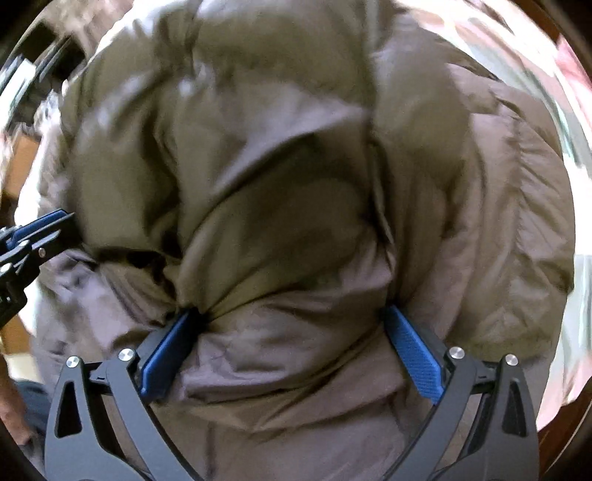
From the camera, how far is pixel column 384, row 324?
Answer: Maybe 0.093 m.
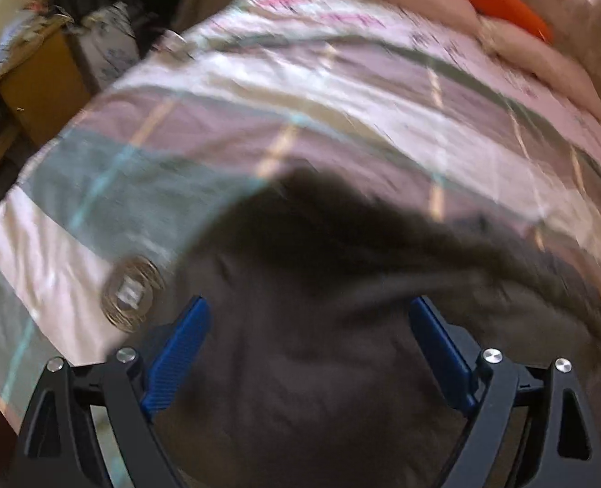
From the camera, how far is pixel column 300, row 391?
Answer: Maybe 0.126 m.
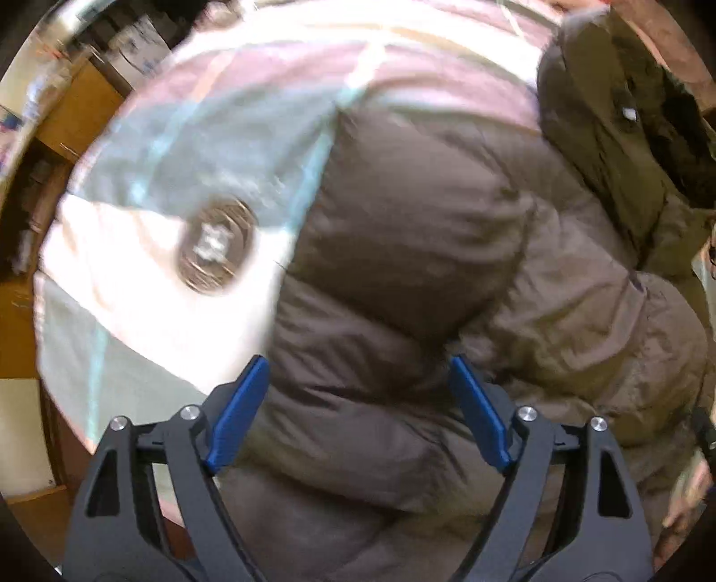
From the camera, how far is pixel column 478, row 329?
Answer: Maybe 0.156 m.
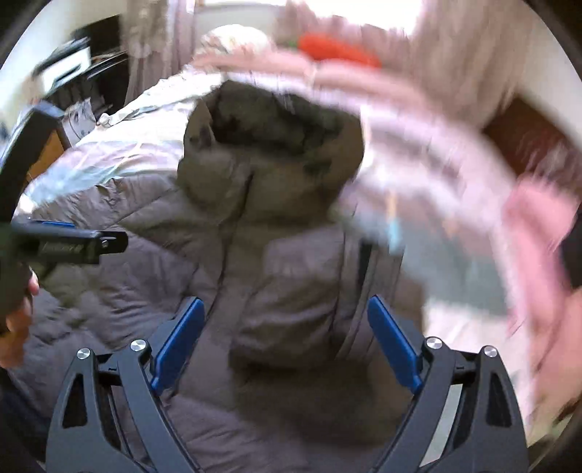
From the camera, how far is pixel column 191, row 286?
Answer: Maybe 0.360 m.
